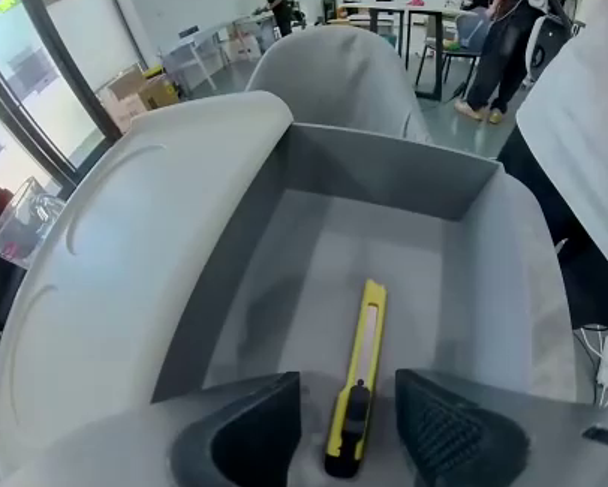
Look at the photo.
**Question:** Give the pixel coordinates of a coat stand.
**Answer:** no coat stand visible

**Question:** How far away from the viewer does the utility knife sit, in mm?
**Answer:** about 103 mm

